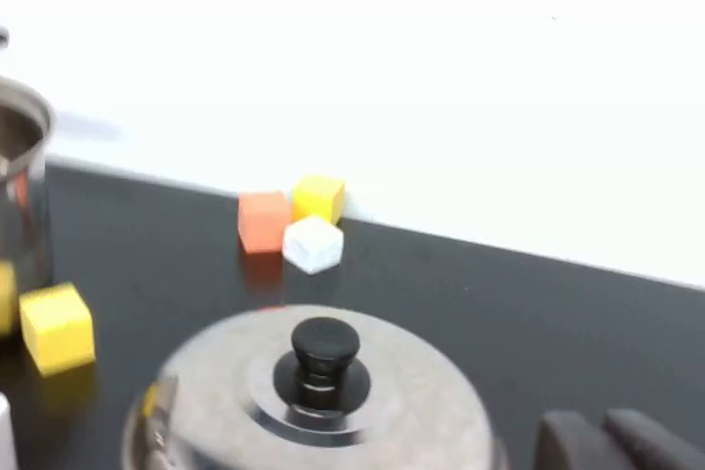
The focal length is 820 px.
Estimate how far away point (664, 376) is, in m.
0.563
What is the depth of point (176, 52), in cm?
71.7
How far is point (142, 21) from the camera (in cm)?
71.3
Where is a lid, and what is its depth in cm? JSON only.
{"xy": [306, 431], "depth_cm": 42.6}
